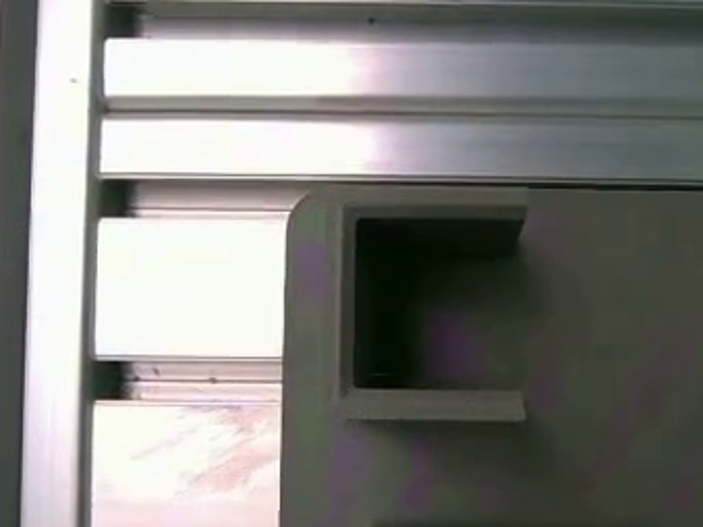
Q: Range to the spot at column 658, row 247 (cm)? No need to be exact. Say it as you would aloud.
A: seventeen centimetres
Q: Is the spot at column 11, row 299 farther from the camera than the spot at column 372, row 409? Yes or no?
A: yes
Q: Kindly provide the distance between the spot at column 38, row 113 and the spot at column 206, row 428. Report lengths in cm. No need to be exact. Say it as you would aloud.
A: eight centimetres
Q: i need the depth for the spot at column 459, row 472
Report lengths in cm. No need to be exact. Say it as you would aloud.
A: seventeen centimetres
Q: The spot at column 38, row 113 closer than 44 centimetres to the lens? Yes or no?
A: yes
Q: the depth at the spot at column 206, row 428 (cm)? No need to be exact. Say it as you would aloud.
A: eighteen centimetres
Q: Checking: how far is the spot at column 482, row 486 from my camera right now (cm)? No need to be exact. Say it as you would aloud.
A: sixteen centimetres
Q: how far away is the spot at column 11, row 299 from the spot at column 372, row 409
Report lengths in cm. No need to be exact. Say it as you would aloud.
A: ten centimetres
